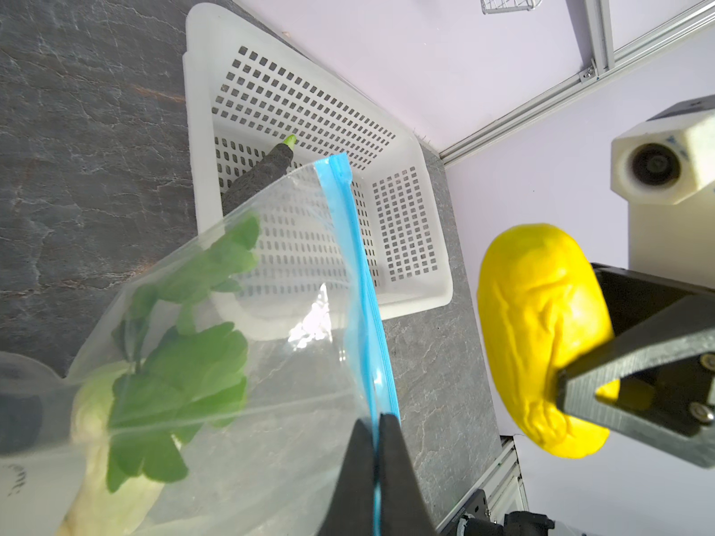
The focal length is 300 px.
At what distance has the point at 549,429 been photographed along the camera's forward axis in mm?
121

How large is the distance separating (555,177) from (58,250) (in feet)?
2.815

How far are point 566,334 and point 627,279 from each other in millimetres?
79

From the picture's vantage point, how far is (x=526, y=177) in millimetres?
740

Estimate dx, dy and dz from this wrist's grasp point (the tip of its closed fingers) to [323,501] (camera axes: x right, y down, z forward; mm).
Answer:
(-26, 101, 117)

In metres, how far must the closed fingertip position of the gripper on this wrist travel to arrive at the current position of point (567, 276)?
0.090

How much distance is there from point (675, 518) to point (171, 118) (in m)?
1.005

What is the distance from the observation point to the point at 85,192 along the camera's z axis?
9.79 inches

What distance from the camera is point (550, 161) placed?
27.81 inches

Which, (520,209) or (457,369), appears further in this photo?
(520,209)

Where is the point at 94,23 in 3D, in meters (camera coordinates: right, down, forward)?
(-0.240, -0.209, 0.283)

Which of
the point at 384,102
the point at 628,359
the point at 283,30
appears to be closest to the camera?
the point at 628,359

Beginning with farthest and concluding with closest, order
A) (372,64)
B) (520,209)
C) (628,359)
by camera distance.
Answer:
(520,209)
(372,64)
(628,359)

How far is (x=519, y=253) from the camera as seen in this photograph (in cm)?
11.5

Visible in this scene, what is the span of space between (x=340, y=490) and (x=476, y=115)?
0.851 metres

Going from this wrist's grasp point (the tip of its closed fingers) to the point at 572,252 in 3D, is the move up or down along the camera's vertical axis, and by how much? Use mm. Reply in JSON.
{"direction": "up", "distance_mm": 55}

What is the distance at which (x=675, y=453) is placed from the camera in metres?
0.121

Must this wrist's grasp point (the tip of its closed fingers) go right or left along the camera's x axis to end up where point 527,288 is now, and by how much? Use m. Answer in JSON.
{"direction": "right", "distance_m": 0.062}

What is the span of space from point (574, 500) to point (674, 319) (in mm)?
779

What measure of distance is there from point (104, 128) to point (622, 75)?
0.910 metres

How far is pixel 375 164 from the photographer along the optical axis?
1.648 feet

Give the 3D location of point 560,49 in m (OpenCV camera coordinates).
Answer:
(0.417, -0.419, 0.594)

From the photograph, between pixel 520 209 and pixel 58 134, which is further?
pixel 520 209

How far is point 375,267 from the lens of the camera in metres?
0.494

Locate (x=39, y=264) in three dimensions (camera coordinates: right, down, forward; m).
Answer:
(-0.222, -0.003, 0.221)

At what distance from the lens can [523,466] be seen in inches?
28.27

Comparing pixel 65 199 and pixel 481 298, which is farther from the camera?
pixel 65 199
